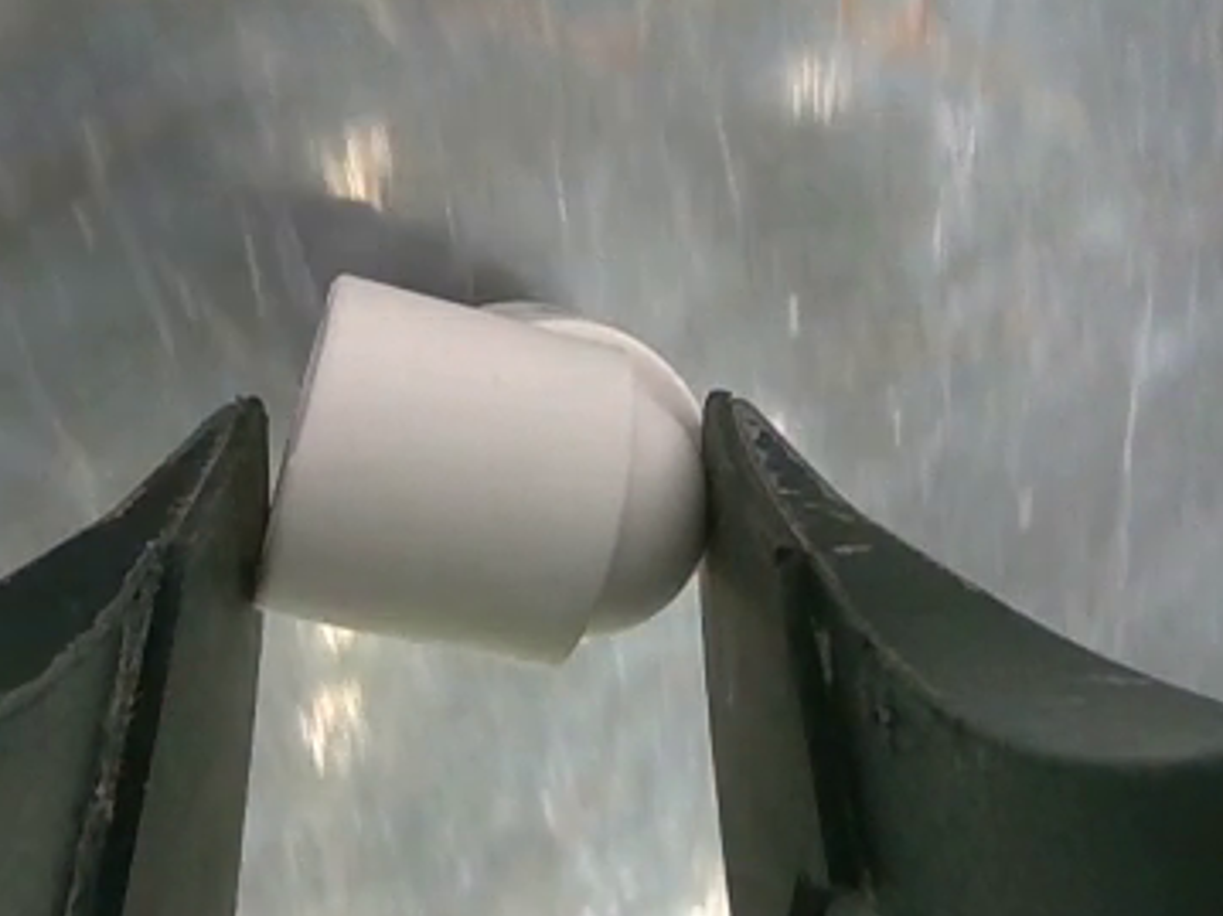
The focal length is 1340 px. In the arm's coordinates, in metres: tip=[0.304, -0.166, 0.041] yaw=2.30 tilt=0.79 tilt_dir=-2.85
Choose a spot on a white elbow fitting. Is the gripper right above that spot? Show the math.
White elbow fitting: pixel (492, 485)
Spot straight below the gripper: (491, 433)
Offset right in the image ≈ -0.012 m
Offset up in the image ≈ 0.006 m (measured in the arm's xy plane; from this camera angle, the point appears below the landing spot)
Image right, in the arm's axes = (cos(yaw), sin(yaw)) = (cos(2.30), sin(2.30)) = (-0.666, 0.746)
Image up, in the arm's axes = (-sin(yaw), cos(yaw)) = (-0.746, -0.666)
Move = offset right · image right + offset up · image up = -0.012 · (-0.666, 0.746) + 0.006 · (-0.746, -0.666) = (0.004, -0.013) m
Target = tip + move = (0.304, -0.166) + (0.004, -0.013) = (0.308, -0.179) m
Distance to move = √(0.004² + (-0.013)²) = 0.014 m
Lined up (within 0.02 m)? 0.014 < 0.02, so yes
